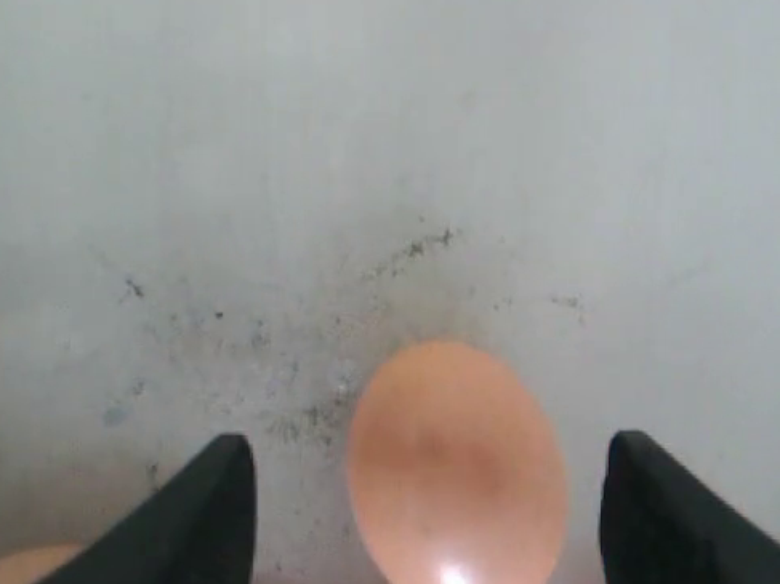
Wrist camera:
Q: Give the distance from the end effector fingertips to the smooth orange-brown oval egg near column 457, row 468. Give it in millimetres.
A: That's about 20 millimetres.
